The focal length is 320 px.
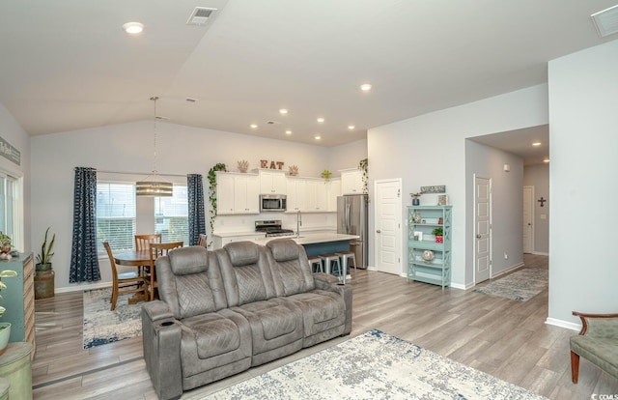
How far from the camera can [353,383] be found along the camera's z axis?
280 cm

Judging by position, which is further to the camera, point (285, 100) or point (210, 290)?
point (285, 100)

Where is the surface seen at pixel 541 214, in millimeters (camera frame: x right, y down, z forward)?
(7165, 462, 9734)

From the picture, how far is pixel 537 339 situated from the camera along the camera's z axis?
12.1 ft

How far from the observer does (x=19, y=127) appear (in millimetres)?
4871

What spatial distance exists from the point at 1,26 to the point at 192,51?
1.60m

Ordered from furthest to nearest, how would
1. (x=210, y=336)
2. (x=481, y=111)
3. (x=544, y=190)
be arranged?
(x=544, y=190)
(x=481, y=111)
(x=210, y=336)

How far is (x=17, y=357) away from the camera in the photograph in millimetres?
2260

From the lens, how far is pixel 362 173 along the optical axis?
786 centimetres

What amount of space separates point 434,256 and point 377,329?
9.08ft

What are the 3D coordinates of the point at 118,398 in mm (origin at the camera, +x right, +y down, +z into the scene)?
(-1575, 1639, 2605)

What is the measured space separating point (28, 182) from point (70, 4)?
4748 mm

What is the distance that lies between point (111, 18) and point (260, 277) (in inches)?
115

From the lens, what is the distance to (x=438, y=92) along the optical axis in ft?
16.8

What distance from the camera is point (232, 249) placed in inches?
151

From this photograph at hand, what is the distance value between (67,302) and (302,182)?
18.7 ft

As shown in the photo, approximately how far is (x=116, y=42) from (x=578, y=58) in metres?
5.19

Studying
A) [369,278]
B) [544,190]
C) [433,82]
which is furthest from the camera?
[544,190]

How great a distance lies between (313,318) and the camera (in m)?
3.42

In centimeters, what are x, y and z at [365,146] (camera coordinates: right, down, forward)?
(157, -149, 879)

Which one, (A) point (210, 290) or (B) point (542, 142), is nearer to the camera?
(A) point (210, 290)

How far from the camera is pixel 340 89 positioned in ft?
16.1

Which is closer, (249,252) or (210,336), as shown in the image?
(210,336)
